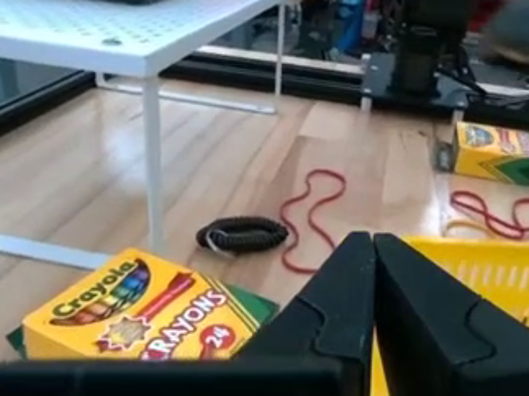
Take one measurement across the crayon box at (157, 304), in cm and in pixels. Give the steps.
Physical size ≈ 10.9 cm
Opposite edges: (45, 304), (275, 304)
Apparent size = 275 - 45 = 230 px
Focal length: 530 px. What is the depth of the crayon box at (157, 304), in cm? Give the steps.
Distance = focal length × physical size / apparent size = 530 × 10.9 / 230 = 25.1 cm
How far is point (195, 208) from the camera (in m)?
0.392
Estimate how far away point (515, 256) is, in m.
0.281
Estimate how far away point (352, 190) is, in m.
0.443
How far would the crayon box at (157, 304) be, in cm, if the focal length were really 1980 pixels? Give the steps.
Distance = focal length × physical size / apparent size = 1980 × 10.9 / 230 = 93.8 cm
